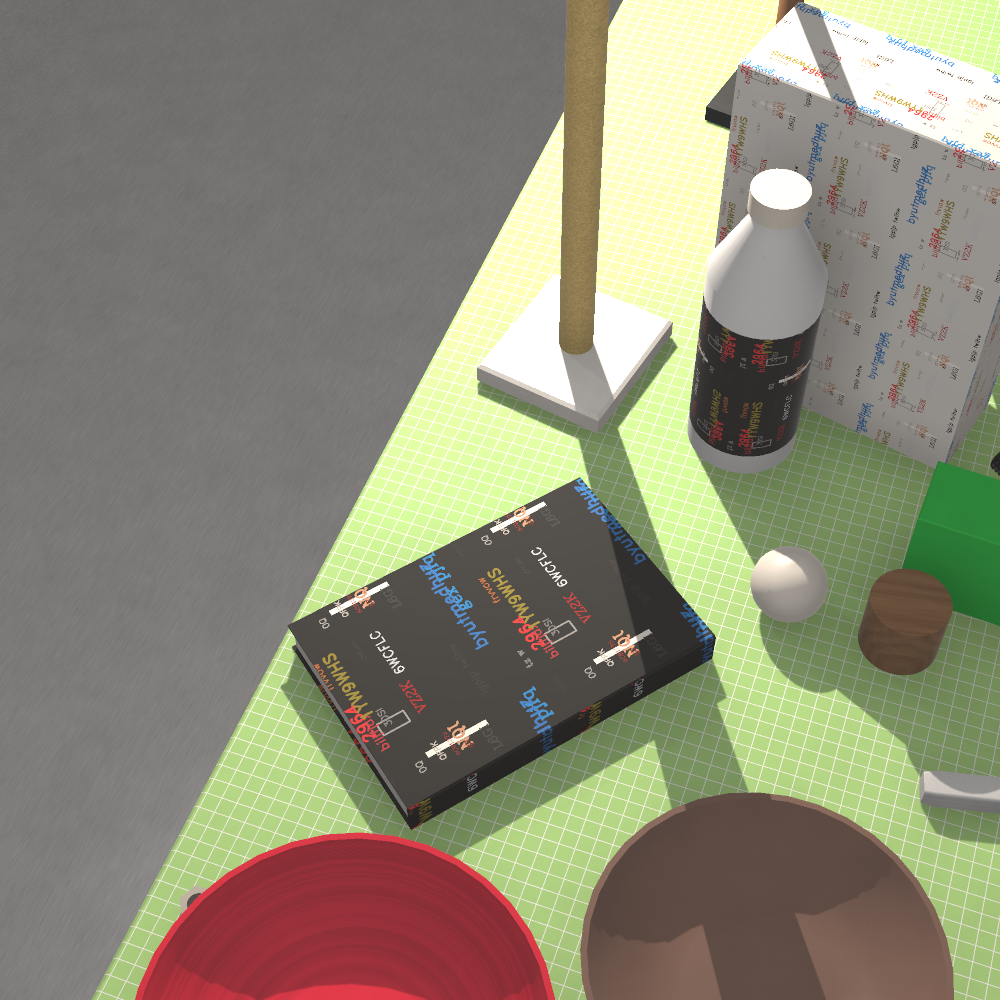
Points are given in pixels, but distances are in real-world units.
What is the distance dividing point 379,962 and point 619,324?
41.1 cm

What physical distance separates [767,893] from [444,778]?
160 mm

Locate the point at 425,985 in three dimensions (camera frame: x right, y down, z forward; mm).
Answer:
(-34, 218, 712)

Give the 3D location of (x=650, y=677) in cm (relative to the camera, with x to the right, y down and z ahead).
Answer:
(7.6, 8.9, 79.6)

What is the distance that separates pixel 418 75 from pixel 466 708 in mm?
1668

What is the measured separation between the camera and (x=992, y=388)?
2.998 ft

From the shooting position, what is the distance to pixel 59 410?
1.90m

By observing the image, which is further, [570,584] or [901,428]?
[901,428]

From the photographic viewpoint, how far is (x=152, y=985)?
68.0 centimetres

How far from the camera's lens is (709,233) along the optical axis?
3.349 feet

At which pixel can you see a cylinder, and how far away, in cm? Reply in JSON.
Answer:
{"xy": [904, 621], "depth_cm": 79.1}

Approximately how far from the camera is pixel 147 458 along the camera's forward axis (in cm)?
184.8

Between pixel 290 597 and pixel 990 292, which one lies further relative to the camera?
pixel 290 597

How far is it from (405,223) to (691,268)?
1.14m

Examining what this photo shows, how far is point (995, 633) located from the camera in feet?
2.72

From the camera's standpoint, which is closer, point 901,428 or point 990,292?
point 990,292

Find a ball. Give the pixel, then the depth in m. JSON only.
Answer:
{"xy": [789, 584], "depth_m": 0.806}

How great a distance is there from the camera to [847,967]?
28.16 inches

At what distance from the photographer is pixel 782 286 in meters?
0.79
